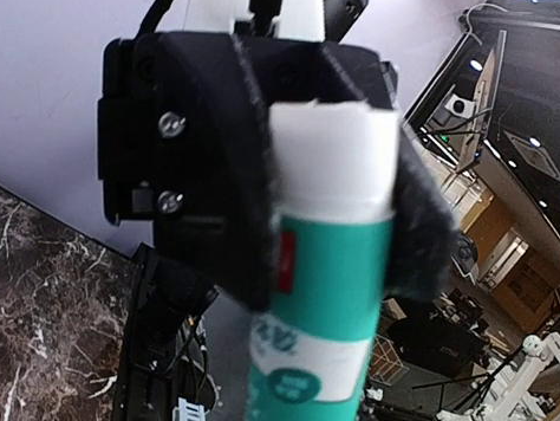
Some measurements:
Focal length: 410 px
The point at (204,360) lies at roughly 570 millimeters from the camera.
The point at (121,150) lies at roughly 122 millimeters from the camera.
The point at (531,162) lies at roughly 4870 millimeters from the camera.
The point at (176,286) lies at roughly 510 millimeters from the camera.
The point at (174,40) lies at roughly 93 millimeters from the camera.
